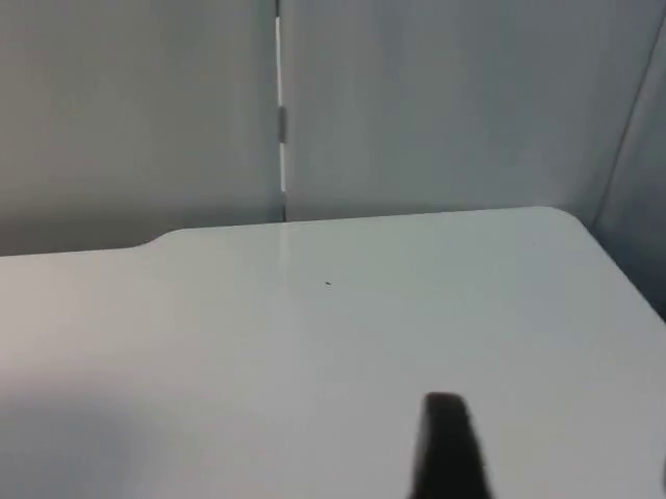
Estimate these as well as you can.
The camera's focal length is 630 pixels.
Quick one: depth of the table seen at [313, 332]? 23.6 inches.
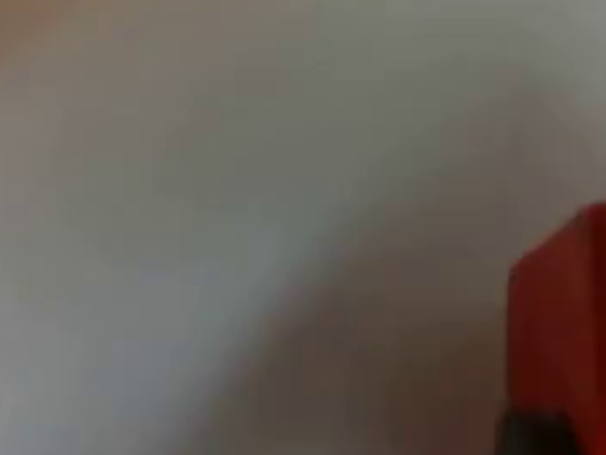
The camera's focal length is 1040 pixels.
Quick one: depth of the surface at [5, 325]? 6.8 inches.
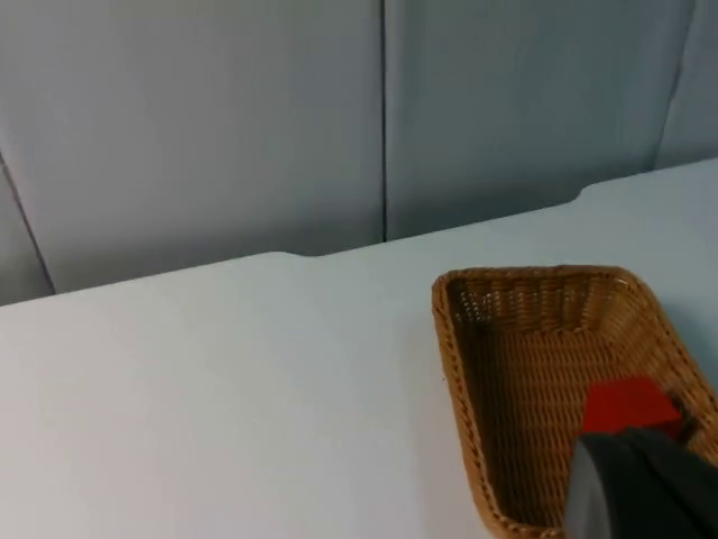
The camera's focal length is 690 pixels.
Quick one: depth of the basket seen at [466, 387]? 21.3 inches.
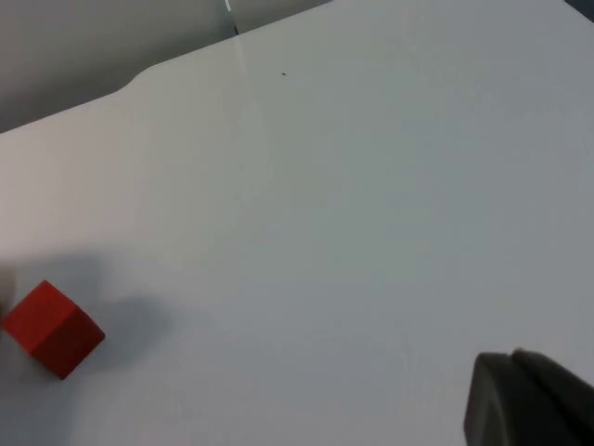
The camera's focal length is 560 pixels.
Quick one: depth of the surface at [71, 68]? 29.5 inches.
